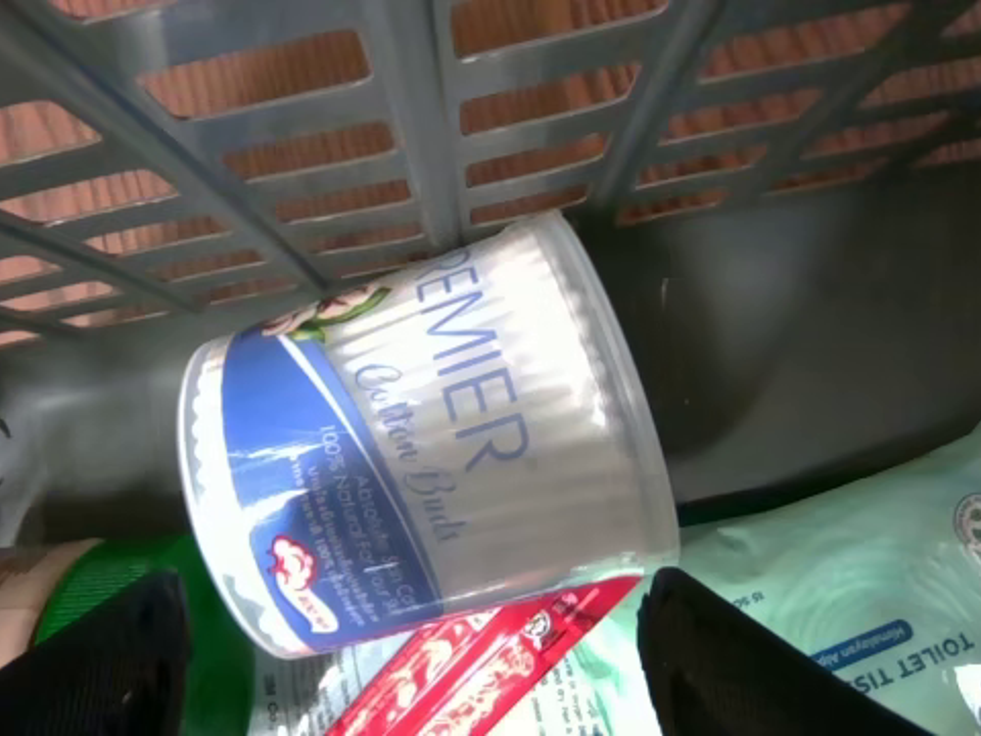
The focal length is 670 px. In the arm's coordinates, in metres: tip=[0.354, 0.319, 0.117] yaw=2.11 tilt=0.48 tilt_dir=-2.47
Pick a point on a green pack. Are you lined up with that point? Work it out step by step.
Green pack: pixel (900, 571)
Spot straight below the gripper: (414, 561)
Error right in the picture ~ 0.114 m
Error up in the picture ~ -0.012 m
Picture right, in the arm's axes = (cos(yaw), sin(yaw)) = (cos(2.11), sin(2.11)) = (-0.513, 0.858)
Picture up, in the arm's axes = (-sin(yaw), cos(yaw)) = (-0.858, -0.513)
Move = error right * picture right + error up * picture up = 0.114 * (-0.513, 0.858) + (-0.012) * (-0.858, -0.513) = (-0.048, 0.104) m
Target = tip + move = (0.354, 0.319) + (-0.048, 0.104) = (0.306, 0.423) m
Length of the move = sqrt((-0.048)**2 + 0.104**2) = 0.115 m
Lined up (within 0.02 m)? 0.115 >= 0.02, so no
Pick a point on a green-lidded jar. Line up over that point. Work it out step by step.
Green-lidded jar: pixel (113, 563)
Spot straight below the gripper: (414, 561)
Error right in the picture ~ -0.072 m
Error up in the picture ~ -0.011 m
Picture right, in the arm's axes = (cos(yaw), sin(yaw)) = (cos(2.11), sin(2.11)) = (-0.513, 0.858)
Picture up, in the arm's axes = (-sin(yaw), cos(yaw)) = (-0.858, -0.513)
Move = error right * picture right + error up * picture up = -0.072 * (-0.513, 0.858) + (-0.011) * (-0.858, -0.513) = (0.046, -0.056) m
Target = tip + move = (0.354, 0.319) + (0.046, -0.056) = (0.400, 0.263) m
Length of the move = sqrt(0.046**2 + (-0.056)**2) = 0.072 m
Lined up already (within 0.02 m)? 0.072 >= 0.02, so no
